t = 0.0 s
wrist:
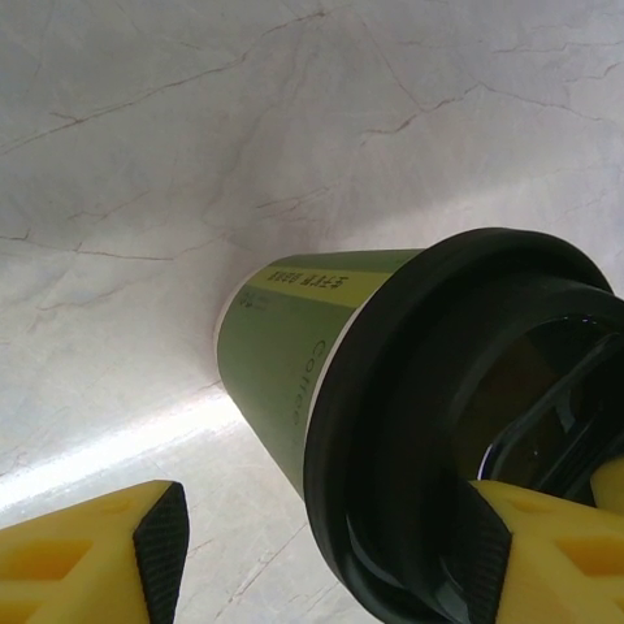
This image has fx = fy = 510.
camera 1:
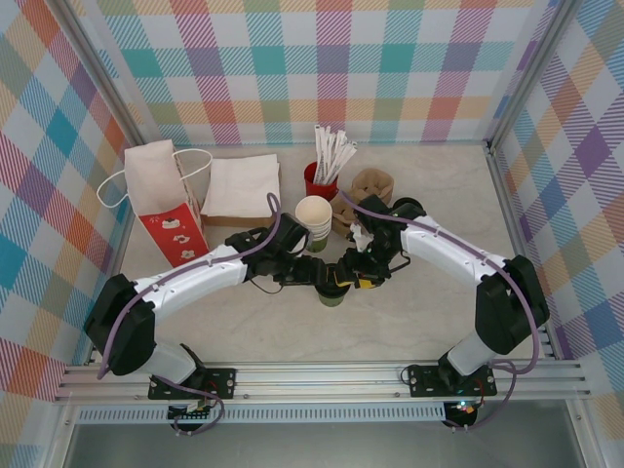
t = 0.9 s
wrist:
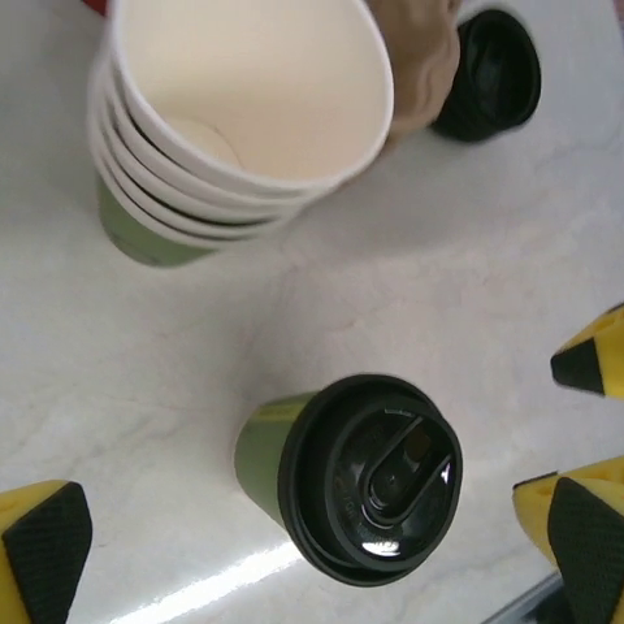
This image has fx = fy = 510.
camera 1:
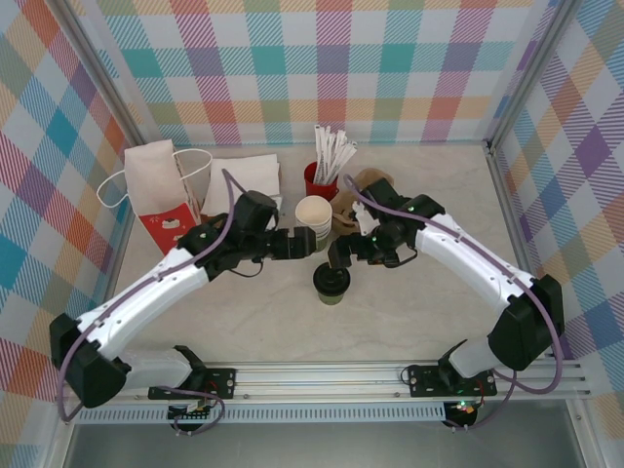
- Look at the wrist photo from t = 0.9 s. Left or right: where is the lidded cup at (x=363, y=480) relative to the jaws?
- right
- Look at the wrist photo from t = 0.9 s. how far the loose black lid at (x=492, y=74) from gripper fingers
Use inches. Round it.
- 16in
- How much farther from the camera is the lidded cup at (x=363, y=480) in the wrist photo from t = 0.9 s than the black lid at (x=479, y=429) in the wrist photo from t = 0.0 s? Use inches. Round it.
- 4in
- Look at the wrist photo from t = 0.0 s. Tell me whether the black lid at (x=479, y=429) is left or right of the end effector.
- right
